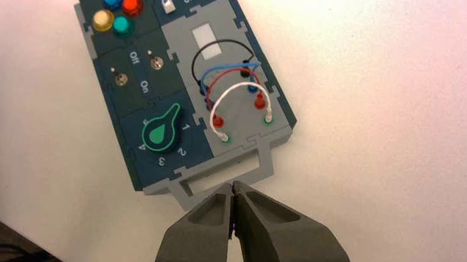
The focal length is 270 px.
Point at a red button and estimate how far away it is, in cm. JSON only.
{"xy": [133, 3], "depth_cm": 37.8}
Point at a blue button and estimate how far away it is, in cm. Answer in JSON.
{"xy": [114, 6], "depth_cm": 38.8}
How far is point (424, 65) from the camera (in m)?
0.395
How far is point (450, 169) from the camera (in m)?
0.368
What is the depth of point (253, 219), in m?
0.097
